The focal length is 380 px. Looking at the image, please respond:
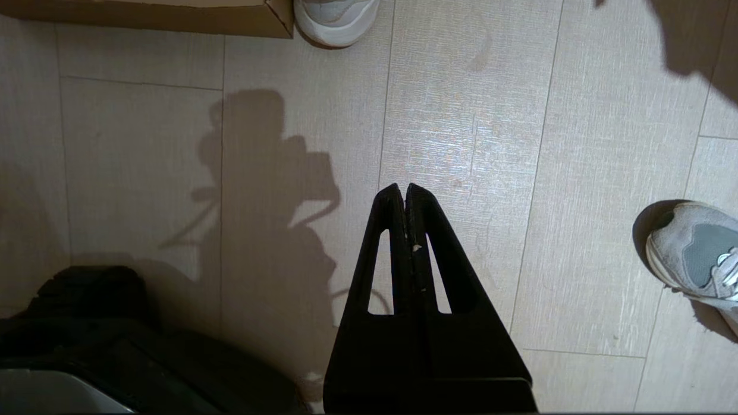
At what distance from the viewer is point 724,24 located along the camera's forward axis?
1.463 ft

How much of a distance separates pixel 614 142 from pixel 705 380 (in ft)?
1.203

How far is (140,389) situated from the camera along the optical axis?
305mm

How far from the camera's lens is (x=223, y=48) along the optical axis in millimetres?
459

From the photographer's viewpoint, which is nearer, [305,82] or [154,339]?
[154,339]

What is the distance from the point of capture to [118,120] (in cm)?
47.5

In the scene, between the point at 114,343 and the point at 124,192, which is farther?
the point at 124,192

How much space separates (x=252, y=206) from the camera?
492 mm

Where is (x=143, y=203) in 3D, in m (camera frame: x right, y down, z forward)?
(-0.291, -0.005, 0.493)

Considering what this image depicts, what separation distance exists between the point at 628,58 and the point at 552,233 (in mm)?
229

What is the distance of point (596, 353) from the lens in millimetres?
521

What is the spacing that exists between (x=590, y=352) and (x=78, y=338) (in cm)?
59.7

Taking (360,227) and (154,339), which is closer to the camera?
(154,339)

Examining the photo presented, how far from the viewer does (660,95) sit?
0.460m

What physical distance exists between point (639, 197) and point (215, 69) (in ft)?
1.813

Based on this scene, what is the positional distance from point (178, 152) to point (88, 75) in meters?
0.139

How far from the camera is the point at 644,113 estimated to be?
46.4cm

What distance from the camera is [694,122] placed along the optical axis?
1.524 ft

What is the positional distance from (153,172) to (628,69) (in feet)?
1.966

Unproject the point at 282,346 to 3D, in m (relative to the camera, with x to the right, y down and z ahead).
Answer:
(-0.120, 0.192, 0.527)

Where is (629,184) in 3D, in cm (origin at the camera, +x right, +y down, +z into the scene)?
(33.0, -2.9, 47.9)
